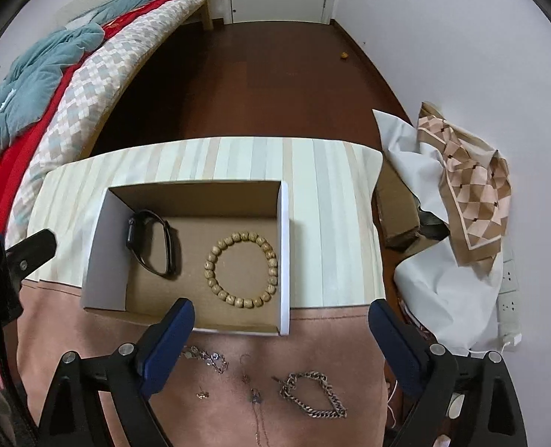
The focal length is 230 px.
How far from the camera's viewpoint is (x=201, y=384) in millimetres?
181

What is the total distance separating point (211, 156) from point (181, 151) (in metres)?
0.047

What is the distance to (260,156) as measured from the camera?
0.924ft

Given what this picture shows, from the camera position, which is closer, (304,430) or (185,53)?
(304,430)

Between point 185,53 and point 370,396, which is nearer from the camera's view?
point 370,396

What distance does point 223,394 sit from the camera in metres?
0.178

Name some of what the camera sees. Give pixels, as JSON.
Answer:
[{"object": "bench", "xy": [58, 319]}, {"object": "bead bracelet", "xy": [241, 270]}]

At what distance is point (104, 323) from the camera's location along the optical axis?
197mm

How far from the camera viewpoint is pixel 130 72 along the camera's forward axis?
47.0 cm

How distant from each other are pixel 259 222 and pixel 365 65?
147.3cm

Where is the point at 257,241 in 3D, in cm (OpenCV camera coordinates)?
(-1.8, 1.8, 23.3)

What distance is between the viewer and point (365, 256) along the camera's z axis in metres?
0.235

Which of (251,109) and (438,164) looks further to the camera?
(251,109)

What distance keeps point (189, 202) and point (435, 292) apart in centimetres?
62.4

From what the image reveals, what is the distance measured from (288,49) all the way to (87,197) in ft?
4.931

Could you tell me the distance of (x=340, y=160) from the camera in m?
0.284

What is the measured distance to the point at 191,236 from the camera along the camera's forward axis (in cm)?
23.8

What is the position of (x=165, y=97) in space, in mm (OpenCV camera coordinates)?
(-581, -675, 985)
